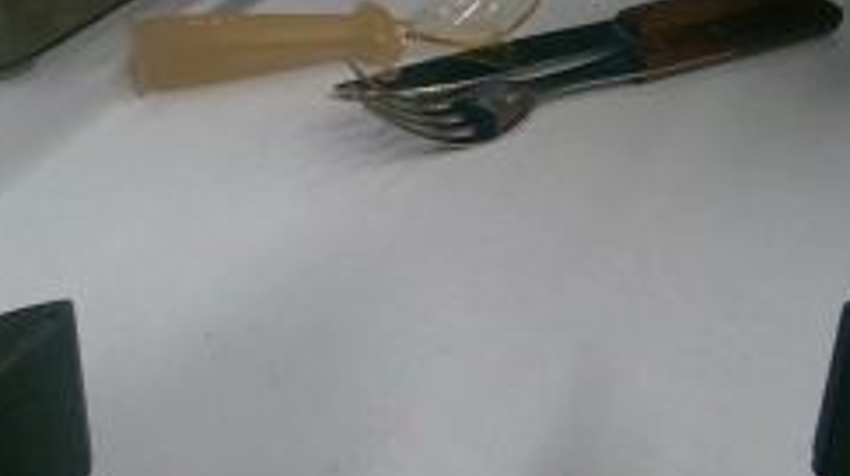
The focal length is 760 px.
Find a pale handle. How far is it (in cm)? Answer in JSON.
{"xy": [194, 47], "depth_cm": 20.8}
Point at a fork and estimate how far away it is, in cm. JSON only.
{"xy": [466, 117], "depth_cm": 21.5}
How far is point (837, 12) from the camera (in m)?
0.27
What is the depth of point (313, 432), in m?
0.15
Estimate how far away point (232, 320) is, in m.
0.16
